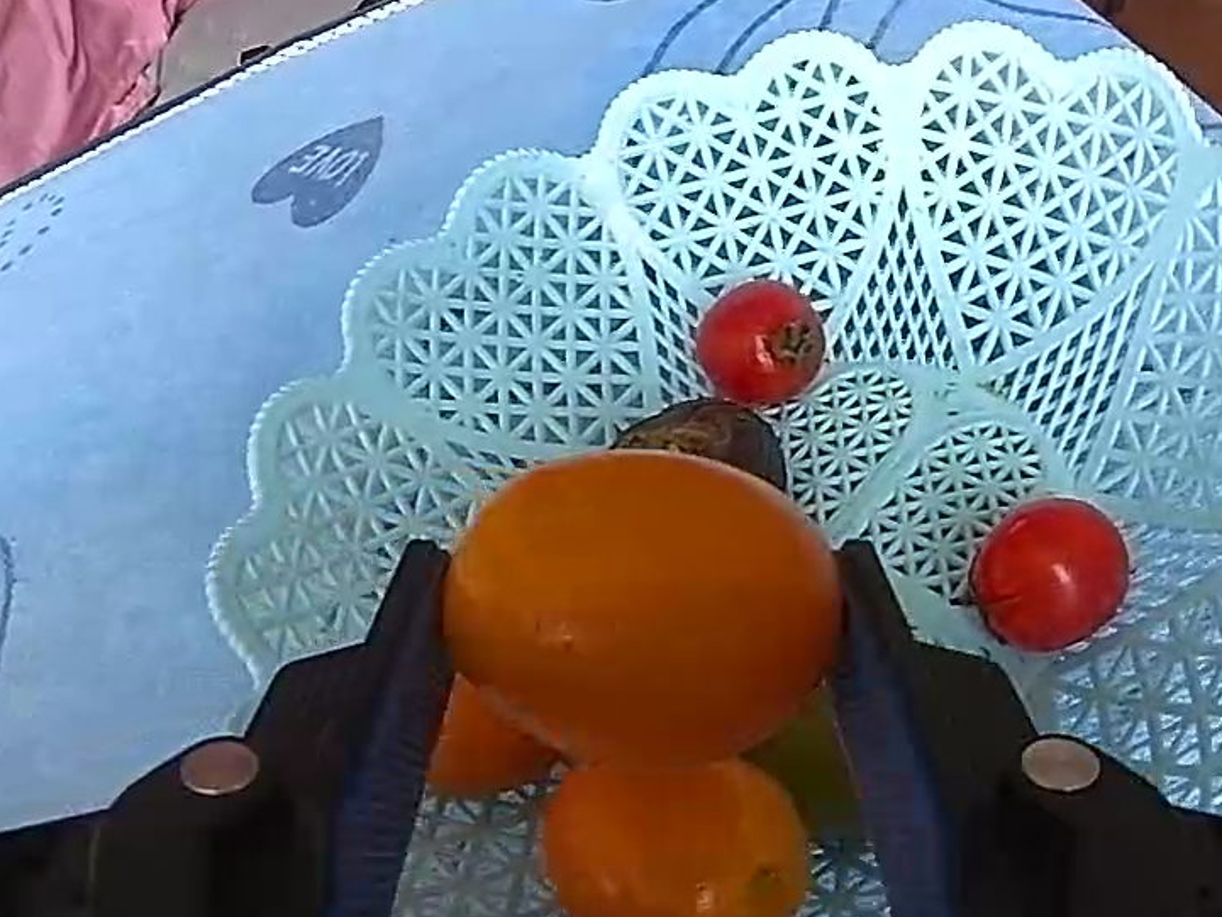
A bar sliding in from the right side of the image would reach which one last, the orange fruit located at (646,609) or the red tomato located at (1051,572)?
A: the orange fruit
B: the red tomato
Answer:
A: the orange fruit
If a finger tracing straight across the picture must touch the orange fruit located at (646,609) before the red tomato located at (1051,572), does it start from the left or right?
A: left
B: right
Answer:
A: left
